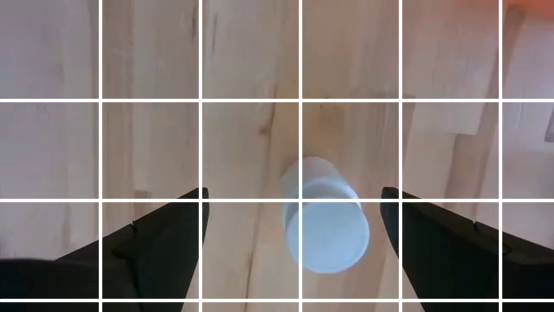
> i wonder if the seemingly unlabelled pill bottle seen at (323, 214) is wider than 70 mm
no
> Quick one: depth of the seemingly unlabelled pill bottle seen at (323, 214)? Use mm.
117
